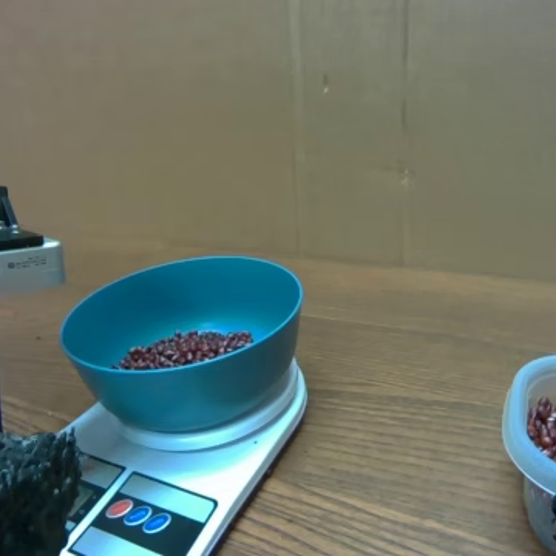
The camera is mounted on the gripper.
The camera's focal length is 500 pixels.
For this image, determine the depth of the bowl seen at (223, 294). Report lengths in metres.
About 0.434 metres.

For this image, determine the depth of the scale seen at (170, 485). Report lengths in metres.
About 0.309 metres.

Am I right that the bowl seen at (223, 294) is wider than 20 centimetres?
no

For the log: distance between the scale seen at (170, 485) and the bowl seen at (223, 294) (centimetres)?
16.9 centimetres

